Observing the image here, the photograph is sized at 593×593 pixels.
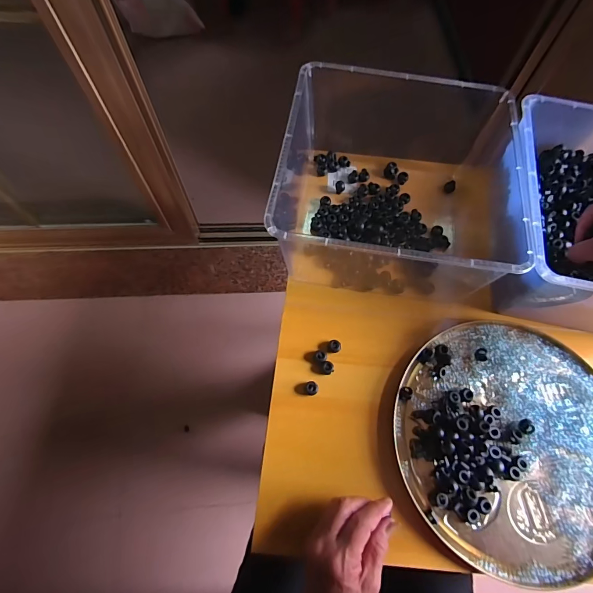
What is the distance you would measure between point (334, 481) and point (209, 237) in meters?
0.899

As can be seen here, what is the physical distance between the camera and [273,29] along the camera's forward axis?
1501mm

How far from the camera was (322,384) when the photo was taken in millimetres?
444

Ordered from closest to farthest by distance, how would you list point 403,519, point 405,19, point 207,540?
point 403,519, point 207,540, point 405,19

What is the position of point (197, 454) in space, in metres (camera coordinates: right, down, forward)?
(-0.286, 0.463, 1.015)

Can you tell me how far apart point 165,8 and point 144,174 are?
0.995 meters

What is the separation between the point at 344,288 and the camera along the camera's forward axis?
49.9 centimetres

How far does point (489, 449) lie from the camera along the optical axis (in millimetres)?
406

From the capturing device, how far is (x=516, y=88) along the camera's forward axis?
68.0cm

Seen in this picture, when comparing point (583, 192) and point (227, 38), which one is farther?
point (227, 38)

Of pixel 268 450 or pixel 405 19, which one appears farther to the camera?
pixel 405 19

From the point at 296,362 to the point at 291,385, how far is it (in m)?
0.031

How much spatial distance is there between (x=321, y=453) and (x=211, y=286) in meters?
0.731

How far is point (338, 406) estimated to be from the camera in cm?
43.4

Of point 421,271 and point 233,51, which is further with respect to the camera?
point 233,51

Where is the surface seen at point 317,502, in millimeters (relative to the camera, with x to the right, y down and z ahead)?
(25, 233, 384)

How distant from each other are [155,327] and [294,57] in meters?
1.238

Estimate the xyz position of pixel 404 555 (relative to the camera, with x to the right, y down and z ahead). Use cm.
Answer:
(12.0, 28.8, 37.4)

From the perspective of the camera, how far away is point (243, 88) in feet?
4.802

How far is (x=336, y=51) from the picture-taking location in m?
1.417

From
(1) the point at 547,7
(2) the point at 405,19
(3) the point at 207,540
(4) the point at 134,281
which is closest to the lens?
(1) the point at 547,7

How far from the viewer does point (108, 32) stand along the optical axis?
1.895 feet

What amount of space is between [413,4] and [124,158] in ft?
4.457
